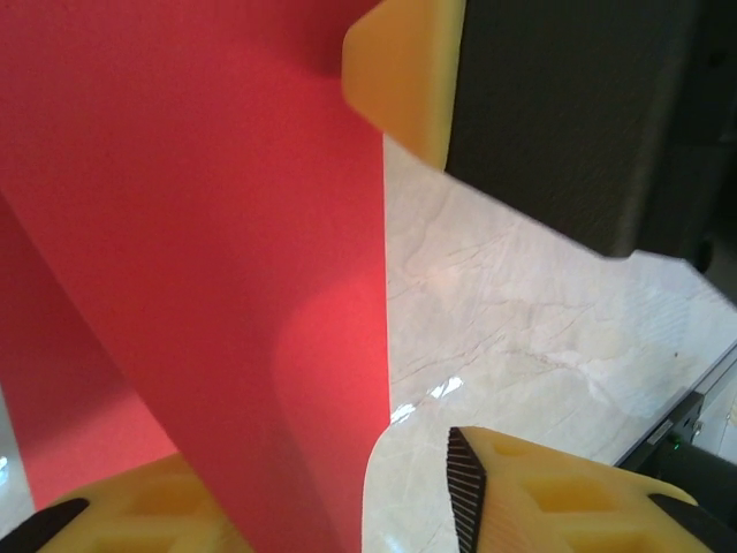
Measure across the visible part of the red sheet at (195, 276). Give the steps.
Physical size ≈ 8.5 cm
Edge pixels: (57, 276), (384, 276)
Size in pixels = 384 - 57 = 327 px
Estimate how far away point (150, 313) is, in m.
0.100
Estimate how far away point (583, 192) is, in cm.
7.3
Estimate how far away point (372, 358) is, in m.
0.148
